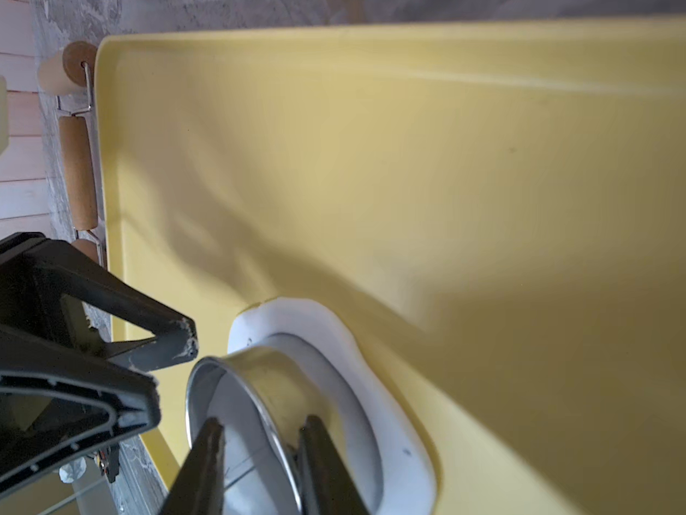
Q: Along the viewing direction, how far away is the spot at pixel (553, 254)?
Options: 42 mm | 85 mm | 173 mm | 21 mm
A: 85 mm
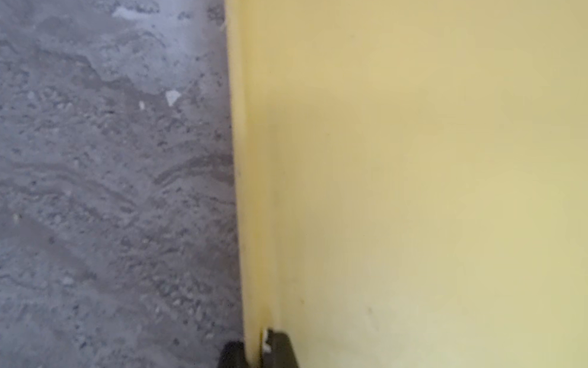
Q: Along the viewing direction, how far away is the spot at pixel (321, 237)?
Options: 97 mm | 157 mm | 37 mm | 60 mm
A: 97 mm
